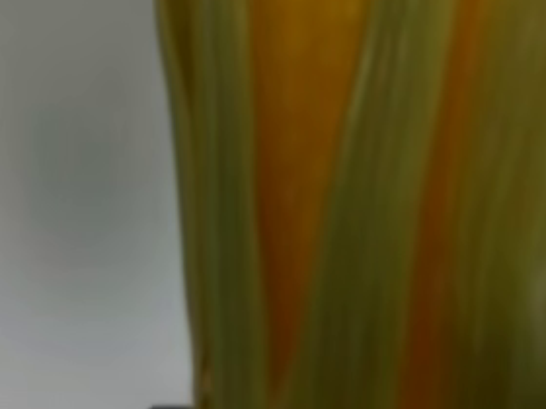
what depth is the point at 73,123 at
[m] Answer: Close to 0.240 m.
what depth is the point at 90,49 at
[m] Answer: Close to 0.237 m.
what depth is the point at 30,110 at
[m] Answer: Close to 0.239 m.
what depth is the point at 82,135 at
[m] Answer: Close to 0.240 m.
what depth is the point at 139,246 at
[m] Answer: Close to 0.243 m.
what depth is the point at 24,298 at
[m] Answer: Close to 0.245 m.
